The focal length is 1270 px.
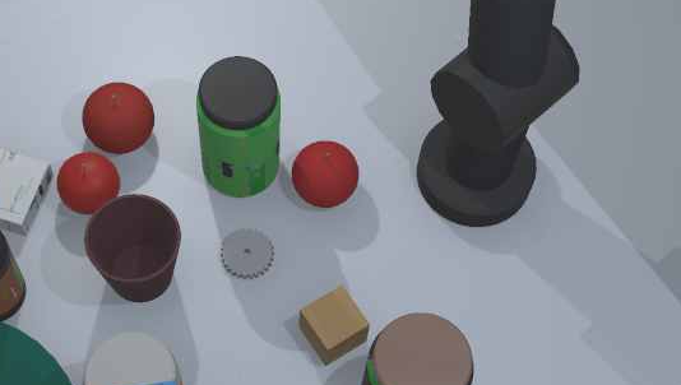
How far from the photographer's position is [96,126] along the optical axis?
1208mm

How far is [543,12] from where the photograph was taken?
0.987 meters

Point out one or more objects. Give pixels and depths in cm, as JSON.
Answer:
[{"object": "jar", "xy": [239, 126], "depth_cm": 111.6}]

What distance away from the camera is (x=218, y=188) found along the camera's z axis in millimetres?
1231

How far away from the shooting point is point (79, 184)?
1.180m

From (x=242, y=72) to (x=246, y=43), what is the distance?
0.638 ft

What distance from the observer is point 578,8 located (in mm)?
1362

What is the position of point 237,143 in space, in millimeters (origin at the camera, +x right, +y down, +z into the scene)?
(-92, -44, 1137)

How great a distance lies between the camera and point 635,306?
3.984 feet

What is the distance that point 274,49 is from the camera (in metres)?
1.321

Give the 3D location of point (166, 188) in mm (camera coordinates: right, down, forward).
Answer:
(-172, -5, 1243)

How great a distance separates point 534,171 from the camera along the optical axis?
123.6cm
